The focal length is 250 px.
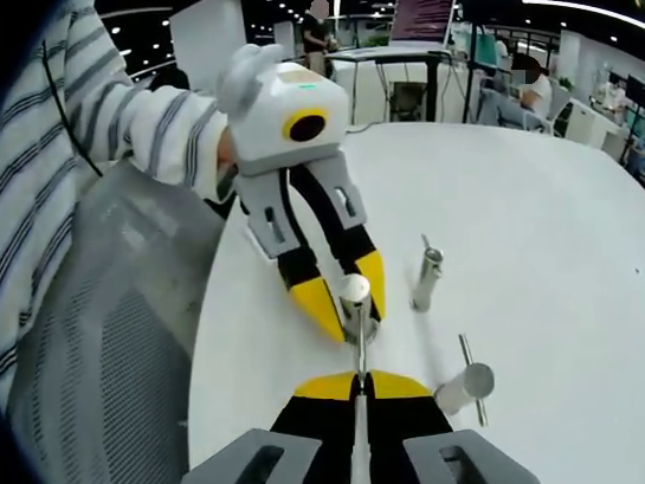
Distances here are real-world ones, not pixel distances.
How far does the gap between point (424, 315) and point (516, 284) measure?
0.342 ft

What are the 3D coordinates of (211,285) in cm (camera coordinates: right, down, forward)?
(-11.9, 4.4, 24.6)

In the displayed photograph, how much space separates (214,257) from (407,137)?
39.2cm

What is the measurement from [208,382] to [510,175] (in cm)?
48.4

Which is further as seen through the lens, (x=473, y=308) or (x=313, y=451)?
(x=473, y=308)

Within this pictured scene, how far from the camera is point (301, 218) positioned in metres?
0.30

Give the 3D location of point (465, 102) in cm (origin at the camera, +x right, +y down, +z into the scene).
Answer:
(102.4, -108.9, 145.2)

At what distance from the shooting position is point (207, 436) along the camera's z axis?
0.452 feet

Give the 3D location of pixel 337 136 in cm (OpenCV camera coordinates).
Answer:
(0.9, -7.0, 15.5)

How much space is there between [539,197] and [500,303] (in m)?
0.23

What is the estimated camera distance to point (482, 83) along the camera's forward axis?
4.547ft

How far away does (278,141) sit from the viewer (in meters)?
0.14

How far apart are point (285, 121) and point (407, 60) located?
666 millimetres

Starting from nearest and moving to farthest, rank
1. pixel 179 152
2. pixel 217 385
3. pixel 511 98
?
pixel 217 385
pixel 179 152
pixel 511 98

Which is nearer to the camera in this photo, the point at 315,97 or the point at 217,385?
the point at 315,97

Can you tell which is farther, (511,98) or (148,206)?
(511,98)

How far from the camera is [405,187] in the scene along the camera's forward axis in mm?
315

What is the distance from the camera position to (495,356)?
0.479ft

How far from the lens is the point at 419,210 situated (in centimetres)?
27.8

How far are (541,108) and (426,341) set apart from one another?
2.21 metres

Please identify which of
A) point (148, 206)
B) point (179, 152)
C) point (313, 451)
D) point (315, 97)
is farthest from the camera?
point (148, 206)

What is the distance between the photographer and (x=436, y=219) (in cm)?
26.3

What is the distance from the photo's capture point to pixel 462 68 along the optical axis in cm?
136.2
